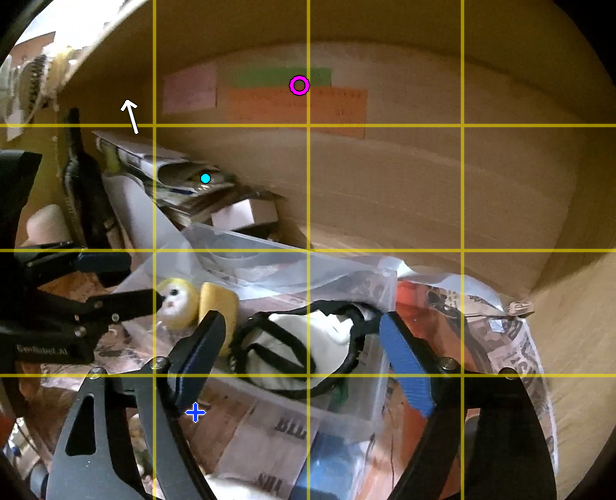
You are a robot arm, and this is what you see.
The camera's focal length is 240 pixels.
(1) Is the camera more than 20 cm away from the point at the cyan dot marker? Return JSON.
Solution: {"answer": true}
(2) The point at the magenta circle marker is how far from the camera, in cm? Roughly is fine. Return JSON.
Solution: {"answer_cm": 25}
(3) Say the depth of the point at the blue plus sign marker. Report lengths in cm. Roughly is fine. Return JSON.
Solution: {"answer_cm": 16}
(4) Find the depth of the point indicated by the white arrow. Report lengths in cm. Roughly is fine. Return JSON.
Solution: {"answer_cm": 32}
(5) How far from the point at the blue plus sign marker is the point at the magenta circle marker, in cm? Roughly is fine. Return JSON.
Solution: {"answer_cm": 39}
